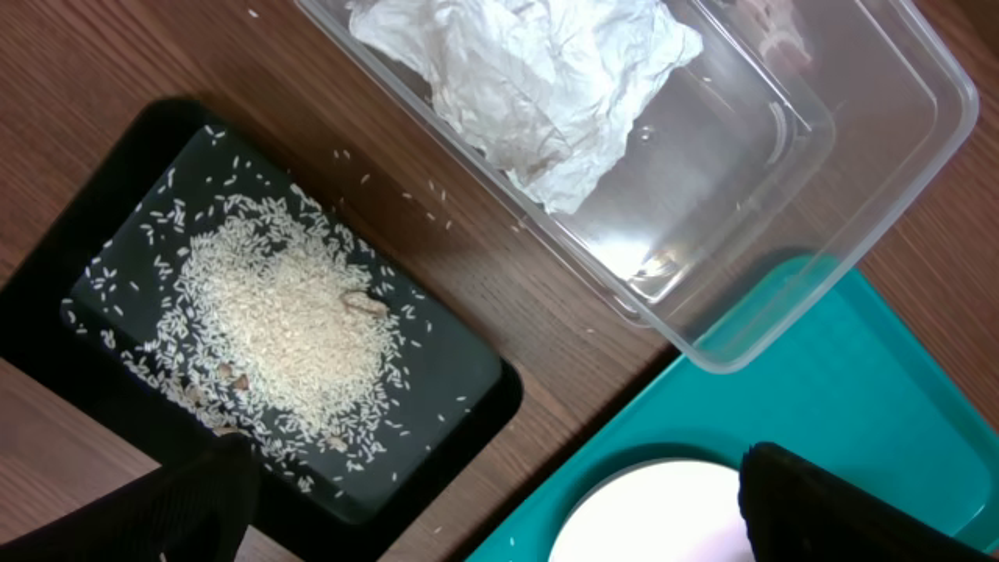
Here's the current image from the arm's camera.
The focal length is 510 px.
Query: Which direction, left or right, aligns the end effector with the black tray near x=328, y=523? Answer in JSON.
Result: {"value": "left"}
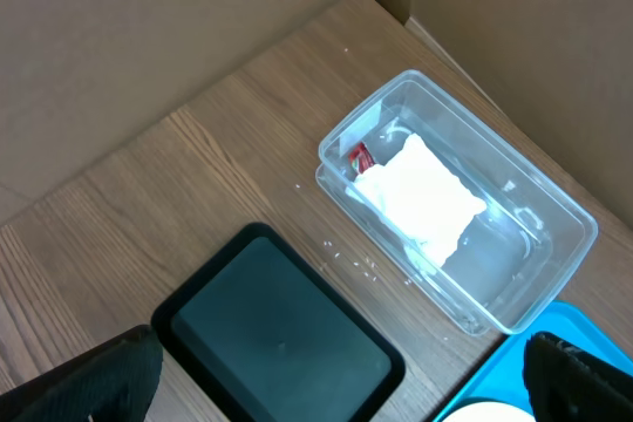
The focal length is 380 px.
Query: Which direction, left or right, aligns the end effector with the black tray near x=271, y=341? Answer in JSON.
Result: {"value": "left"}
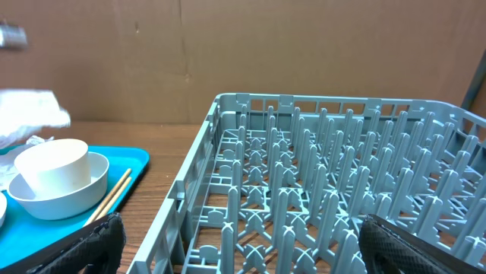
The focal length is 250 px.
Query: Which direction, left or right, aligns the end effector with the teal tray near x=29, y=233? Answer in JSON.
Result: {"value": "left"}
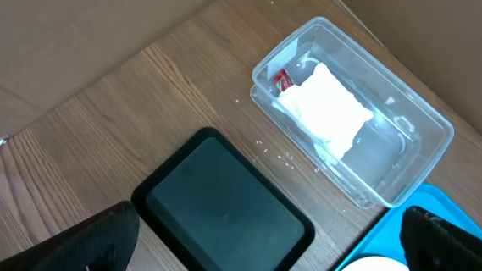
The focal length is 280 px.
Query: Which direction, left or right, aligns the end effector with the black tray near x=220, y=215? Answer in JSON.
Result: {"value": "left"}
